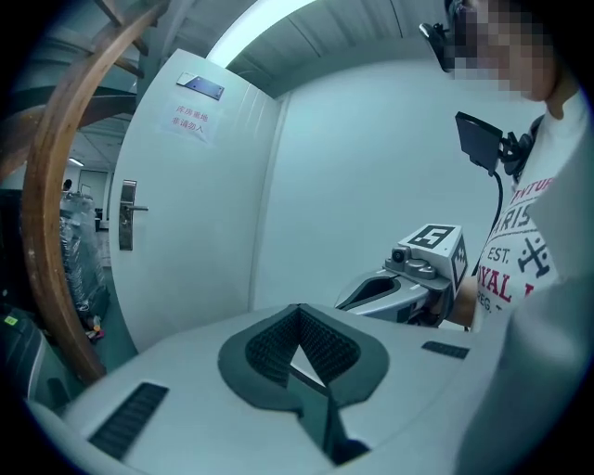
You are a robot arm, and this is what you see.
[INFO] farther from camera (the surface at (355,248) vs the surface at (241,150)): surface at (241,150)
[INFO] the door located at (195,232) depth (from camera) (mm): 711
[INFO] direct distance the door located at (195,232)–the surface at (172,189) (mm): 271
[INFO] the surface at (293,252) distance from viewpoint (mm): 858
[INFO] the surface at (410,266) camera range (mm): 146
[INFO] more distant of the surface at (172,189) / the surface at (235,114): surface at (235,114)
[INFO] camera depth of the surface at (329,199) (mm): 729
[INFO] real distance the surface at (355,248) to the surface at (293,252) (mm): 366
